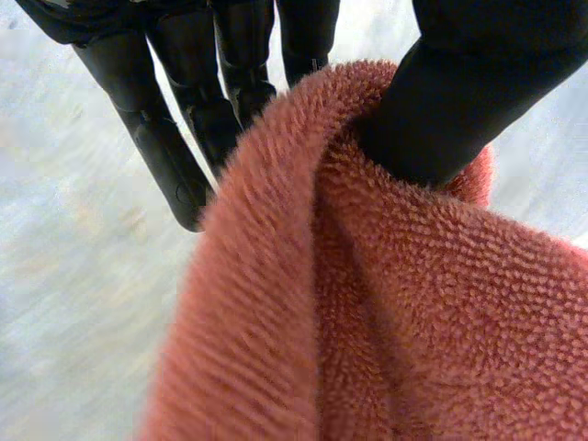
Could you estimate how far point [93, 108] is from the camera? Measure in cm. 52.8 cm
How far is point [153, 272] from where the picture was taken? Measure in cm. 51.6 cm
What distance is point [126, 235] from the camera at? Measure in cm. 51.4 cm
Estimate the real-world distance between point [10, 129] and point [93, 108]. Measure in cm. 10.9 cm
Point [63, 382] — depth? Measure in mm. 469 mm
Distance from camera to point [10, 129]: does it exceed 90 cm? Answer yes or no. no
